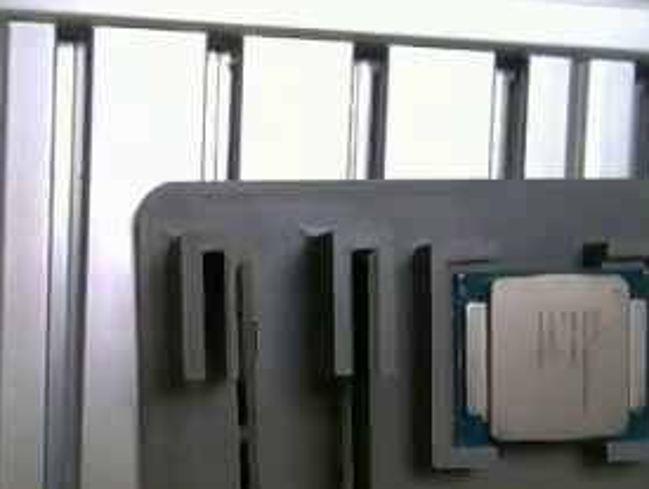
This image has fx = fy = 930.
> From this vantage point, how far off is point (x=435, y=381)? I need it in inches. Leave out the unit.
9.6
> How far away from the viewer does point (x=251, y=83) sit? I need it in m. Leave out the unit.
0.256
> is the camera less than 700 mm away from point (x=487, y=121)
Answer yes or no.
yes
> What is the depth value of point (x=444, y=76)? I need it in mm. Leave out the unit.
269
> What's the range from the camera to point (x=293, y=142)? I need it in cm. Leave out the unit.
25.7
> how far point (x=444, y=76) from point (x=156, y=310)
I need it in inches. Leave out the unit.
4.0
